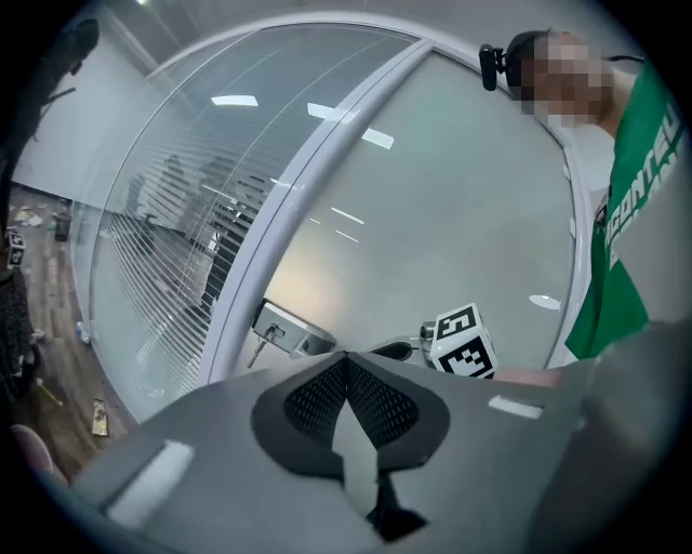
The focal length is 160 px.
Give me the depth of the point at (295,300). I need it in centimetres. A rough figure will do.
~32 centimeters
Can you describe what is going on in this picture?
A gripper is positioned in front of a frosted glass panel with metal fittings, next to a clear panel with blinds. A person in a green and grey top stands at the right with their face blurred out. Scattered items lie on a wood-look floor at the left.
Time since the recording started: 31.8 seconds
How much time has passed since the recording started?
31.8 seconds have passed since the recording started.
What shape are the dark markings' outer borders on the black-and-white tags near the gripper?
Square
What is the distance between the camera and the point at (363,227) (centimetres)? A rough figure will do.
~32 centimeters
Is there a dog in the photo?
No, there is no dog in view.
